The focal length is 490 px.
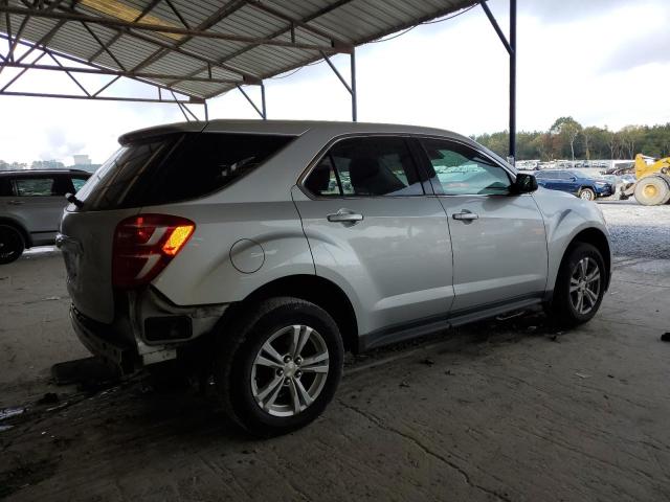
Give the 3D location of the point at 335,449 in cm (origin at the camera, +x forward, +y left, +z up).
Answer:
(252, 0, -103)

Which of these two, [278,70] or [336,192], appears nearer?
[336,192]

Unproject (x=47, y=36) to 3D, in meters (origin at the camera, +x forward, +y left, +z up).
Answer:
(14.15, 8.37, 6.27)

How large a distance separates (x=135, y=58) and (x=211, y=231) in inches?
721

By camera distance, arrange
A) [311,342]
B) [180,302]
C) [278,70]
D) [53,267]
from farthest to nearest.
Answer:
[278,70] > [53,267] > [311,342] > [180,302]

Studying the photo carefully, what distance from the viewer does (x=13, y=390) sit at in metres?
3.37

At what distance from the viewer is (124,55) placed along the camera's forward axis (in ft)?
58.5

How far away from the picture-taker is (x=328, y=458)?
7.98 ft

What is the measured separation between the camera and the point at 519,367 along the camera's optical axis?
11.5ft

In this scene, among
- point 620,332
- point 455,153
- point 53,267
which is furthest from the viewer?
point 53,267

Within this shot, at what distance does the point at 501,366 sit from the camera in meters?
3.55

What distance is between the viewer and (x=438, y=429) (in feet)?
8.77

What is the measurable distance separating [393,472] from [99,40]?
54.8ft

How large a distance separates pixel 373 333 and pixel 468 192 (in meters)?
1.30

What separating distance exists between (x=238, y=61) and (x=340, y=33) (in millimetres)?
4961

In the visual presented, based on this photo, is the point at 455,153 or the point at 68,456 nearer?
the point at 68,456

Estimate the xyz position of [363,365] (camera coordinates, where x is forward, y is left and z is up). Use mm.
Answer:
(3641, -216, -859)

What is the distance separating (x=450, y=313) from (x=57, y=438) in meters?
2.51

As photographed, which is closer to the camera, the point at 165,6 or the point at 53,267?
the point at 53,267

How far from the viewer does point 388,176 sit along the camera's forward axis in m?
3.16

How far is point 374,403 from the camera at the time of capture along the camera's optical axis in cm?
301

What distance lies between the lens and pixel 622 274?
21.6ft

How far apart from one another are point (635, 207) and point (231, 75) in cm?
1515
